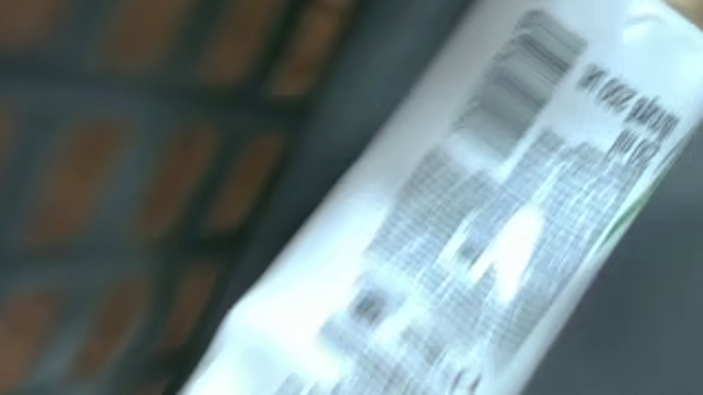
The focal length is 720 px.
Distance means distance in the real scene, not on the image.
The distance from the point at (571, 327) to the point at (256, 245) is 8.0 centimetres.
Of the point at (78, 138) and the point at (138, 387), the one farther from the camera is the point at (138, 387).
The point at (80, 280) appears at a camera distance of 14.9 centimetres.
The camera is separated from the point at (571, 327) by 16.3 centimetres.
